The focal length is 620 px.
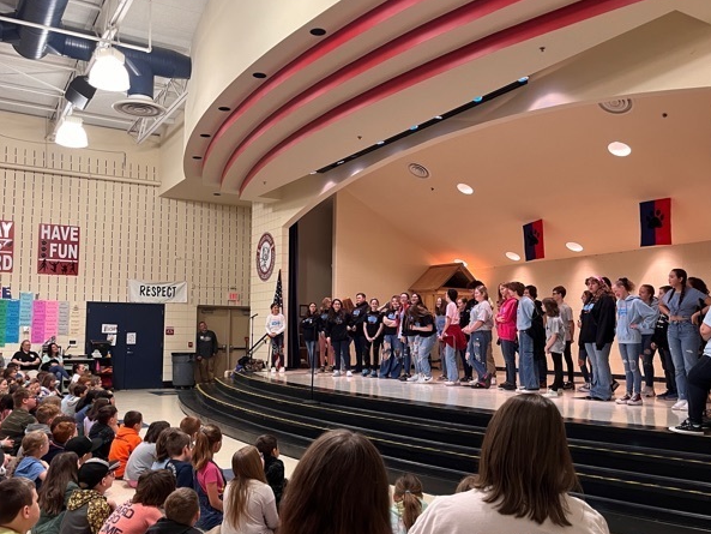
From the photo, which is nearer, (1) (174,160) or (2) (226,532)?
(2) (226,532)

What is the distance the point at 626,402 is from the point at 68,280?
12.1 metres

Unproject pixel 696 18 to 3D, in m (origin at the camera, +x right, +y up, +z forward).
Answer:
(3.12, 2.27, 5.81)

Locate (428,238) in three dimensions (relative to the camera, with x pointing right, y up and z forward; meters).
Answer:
(1.67, 0.66, 14.34)

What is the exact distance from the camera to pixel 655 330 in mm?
7754

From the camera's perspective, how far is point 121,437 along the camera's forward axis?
596 centimetres

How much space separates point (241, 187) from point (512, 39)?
827cm

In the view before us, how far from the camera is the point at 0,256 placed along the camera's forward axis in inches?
534

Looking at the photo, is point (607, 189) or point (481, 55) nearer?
point (481, 55)

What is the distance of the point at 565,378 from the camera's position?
1140 centimetres

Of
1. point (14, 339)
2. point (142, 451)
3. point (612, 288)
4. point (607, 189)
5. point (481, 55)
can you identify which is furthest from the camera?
point (14, 339)

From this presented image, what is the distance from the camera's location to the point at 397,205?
540 inches

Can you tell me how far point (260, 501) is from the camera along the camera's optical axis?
3846 mm

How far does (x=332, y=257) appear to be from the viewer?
1482 centimetres

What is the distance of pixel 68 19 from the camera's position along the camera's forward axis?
10.1 meters

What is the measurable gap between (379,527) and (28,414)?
542 cm

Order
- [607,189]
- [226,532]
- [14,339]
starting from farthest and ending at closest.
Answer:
[14,339]
[607,189]
[226,532]

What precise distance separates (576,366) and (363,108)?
7.50 m

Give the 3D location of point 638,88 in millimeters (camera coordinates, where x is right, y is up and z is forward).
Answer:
(2872, 1812, 6406)

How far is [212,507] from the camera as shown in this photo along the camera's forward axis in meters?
4.58

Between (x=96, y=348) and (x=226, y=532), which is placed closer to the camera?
(x=226, y=532)

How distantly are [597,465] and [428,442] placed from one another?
1.79m

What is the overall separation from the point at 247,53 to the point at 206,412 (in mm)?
5862
